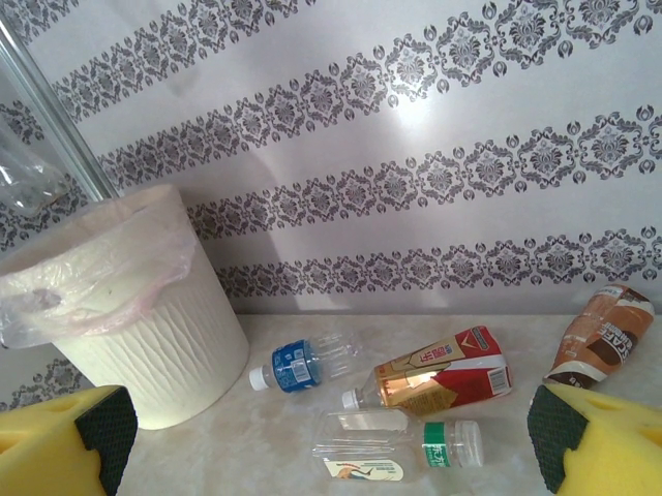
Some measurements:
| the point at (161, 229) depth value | 20.2 in |
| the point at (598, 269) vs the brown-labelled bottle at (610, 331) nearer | the brown-labelled bottle at (610, 331) |
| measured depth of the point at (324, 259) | 26.1 in |
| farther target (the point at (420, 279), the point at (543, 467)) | the point at (420, 279) |
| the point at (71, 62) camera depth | 25.8 in |
